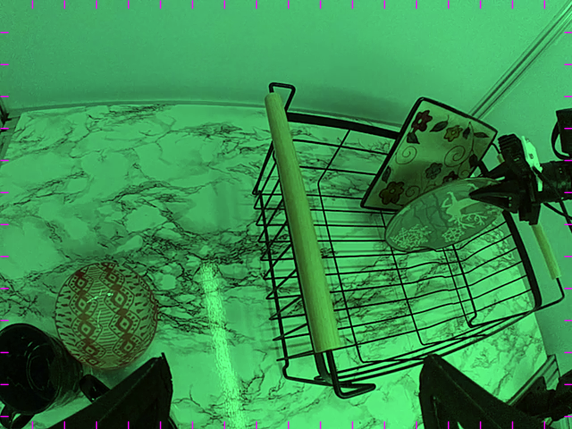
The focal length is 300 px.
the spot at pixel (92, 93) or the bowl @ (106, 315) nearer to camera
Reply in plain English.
The bowl @ (106, 315) is closer.
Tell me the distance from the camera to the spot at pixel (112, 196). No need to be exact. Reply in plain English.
Estimated at 15 inches.
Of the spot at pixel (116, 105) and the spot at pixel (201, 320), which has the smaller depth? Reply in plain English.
The spot at pixel (201, 320) is in front.
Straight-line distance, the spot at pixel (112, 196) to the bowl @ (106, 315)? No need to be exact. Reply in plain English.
Best guess: 7 inches.
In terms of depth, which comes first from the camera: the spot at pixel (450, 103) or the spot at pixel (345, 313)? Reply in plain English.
That's the spot at pixel (345, 313).
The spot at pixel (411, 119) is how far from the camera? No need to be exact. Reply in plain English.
15 inches or so.
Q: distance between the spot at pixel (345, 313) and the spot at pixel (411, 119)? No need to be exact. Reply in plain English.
Somewhere around 11 inches.
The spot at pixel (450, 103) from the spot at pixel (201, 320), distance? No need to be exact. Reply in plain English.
approx 32 inches
